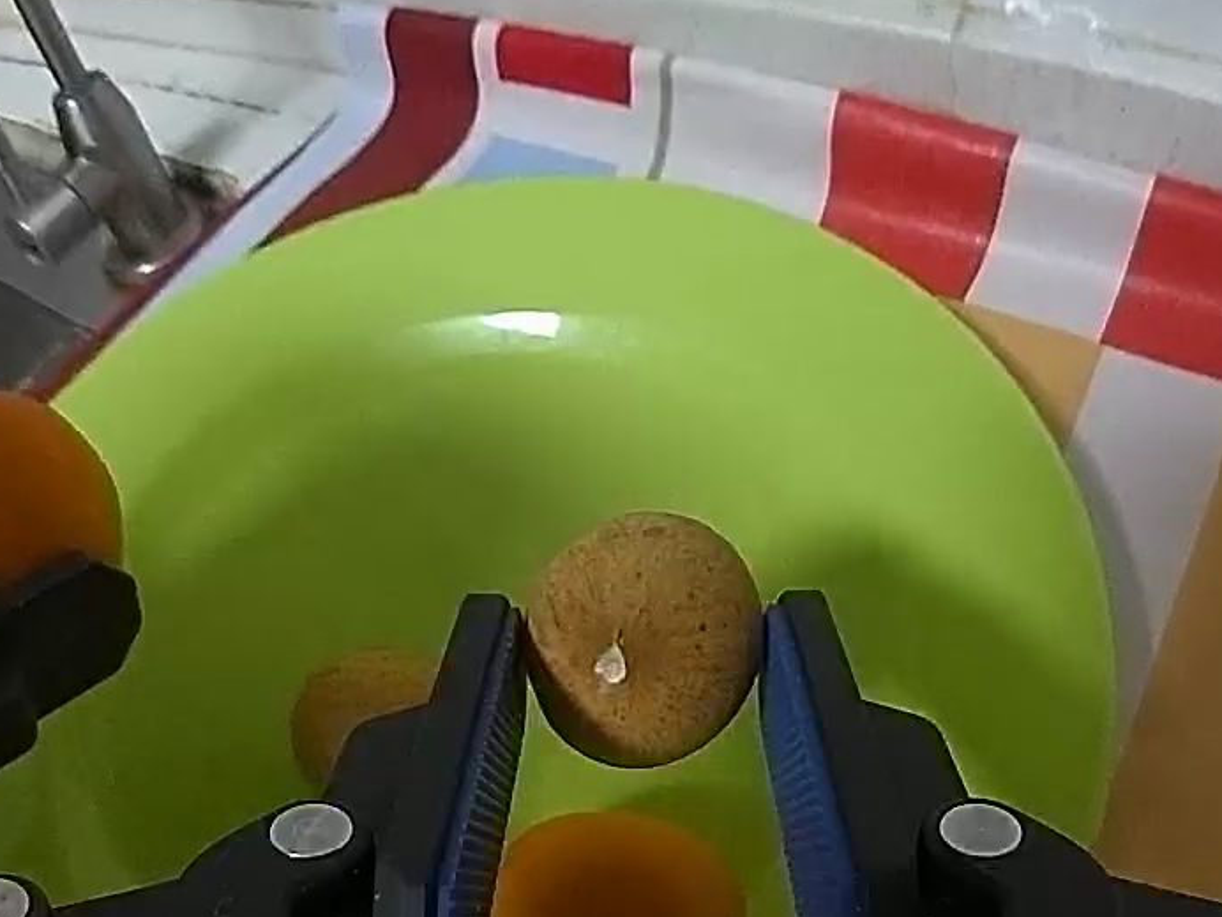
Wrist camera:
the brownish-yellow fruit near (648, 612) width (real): 2.5 centimeters.
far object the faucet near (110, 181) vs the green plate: The faucet.
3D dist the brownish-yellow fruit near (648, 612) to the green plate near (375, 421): 12.4 centimeters.
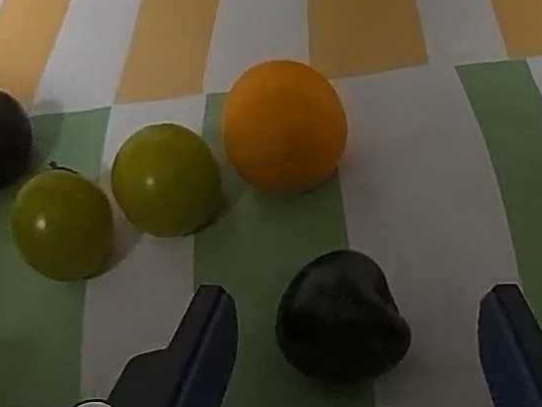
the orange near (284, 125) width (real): 3.2 centimeters.
